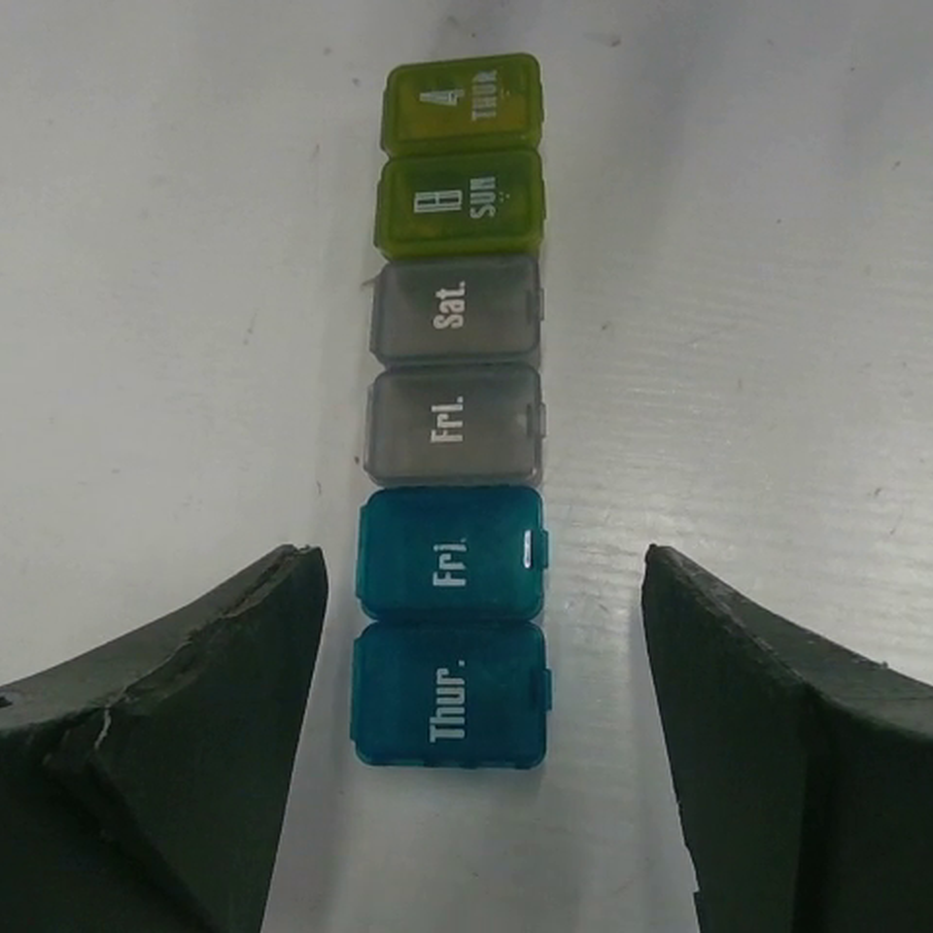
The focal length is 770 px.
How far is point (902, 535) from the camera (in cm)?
17.1
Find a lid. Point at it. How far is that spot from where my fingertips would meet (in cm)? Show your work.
Where the fingertips would meet: pixel (479, 566), depth ≈ 14.9 cm
Lid: pixel (446, 694), depth ≈ 15.2 cm
Forward = object depth − fingertip depth = 15.2 − 14.9 = 0.3 cm
Right of the fingertips ≈ -0.7 cm
Down from the fingertips ≈ 2.6 cm
Straight-line distance = √(forward² + right² + down²) = √(0.3² + (-0.7)² + 2.6²) = 2.7 cm
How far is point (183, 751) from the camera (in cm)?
8.5
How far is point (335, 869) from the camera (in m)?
0.167
